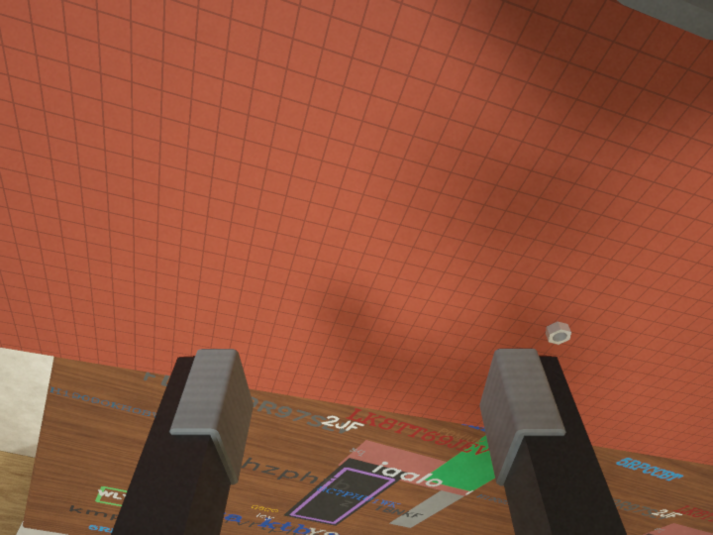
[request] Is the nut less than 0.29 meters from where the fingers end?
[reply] Yes.
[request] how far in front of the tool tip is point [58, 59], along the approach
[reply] 0.072 meters or so.
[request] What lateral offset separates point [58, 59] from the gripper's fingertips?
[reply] Around 0.092 meters to the left.
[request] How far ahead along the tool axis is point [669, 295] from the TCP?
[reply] Around 0.078 meters forward.
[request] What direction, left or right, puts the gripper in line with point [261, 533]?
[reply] Point [261, 533]? left.
